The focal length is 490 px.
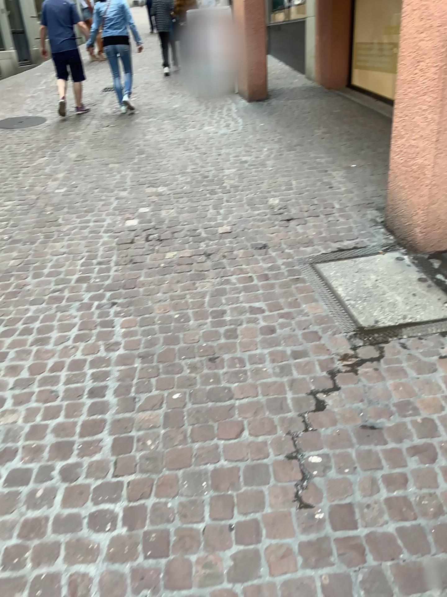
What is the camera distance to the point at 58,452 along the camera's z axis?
1917 millimetres

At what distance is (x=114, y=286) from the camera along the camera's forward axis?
300 centimetres

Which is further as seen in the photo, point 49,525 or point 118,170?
point 118,170

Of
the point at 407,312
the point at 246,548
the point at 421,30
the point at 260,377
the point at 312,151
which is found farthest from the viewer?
the point at 312,151

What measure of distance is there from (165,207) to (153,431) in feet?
7.92

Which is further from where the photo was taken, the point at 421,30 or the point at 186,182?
the point at 186,182

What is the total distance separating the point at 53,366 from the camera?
2.38 m

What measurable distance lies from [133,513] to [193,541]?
9.4 inches

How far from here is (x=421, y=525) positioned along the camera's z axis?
154 centimetres

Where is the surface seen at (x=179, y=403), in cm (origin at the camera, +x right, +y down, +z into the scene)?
(-18, 47, 211)

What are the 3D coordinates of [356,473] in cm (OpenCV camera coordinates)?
(47, 63, 172)

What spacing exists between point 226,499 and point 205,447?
9.5 inches

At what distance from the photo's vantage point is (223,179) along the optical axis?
4477mm

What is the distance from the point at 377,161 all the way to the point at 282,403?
3.25 metres

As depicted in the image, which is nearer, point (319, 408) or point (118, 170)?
point (319, 408)

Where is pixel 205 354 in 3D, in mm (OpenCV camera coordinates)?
(-85, 301, 2389)

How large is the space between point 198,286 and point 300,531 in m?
1.62

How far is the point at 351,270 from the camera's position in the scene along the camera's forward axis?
2.97 m

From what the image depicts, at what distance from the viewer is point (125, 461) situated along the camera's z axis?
1854mm

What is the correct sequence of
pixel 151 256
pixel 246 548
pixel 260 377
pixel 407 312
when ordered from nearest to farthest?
pixel 246 548 < pixel 260 377 < pixel 407 312 < pixel 151 256

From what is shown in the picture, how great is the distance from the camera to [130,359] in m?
2.39

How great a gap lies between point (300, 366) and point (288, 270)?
2.92 feet

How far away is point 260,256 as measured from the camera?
3191 millimetres
